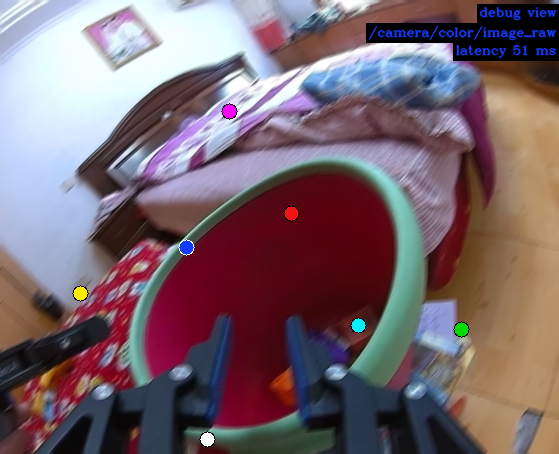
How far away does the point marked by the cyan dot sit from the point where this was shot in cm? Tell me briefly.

About 31.7 cm from the camera.

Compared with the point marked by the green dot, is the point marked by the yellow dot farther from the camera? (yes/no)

Yes.

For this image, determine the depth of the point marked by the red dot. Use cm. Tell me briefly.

The point marked by the red dot sits about 27.5 cm away.

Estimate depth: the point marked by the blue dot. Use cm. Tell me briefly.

I'd estimate 27.0 cm.

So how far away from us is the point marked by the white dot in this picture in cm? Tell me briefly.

The point marked by the white dot sits about 10.1 cm away.

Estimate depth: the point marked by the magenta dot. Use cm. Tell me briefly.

181.1 cm from the camera.

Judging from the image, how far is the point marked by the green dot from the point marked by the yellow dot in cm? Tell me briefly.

Roughly 239.6 cm in a straight line.

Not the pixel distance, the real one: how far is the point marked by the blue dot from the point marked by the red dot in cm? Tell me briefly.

Just about 11.9 cm.

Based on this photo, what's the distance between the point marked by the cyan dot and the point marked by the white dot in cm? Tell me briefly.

Around 25.9 cm.

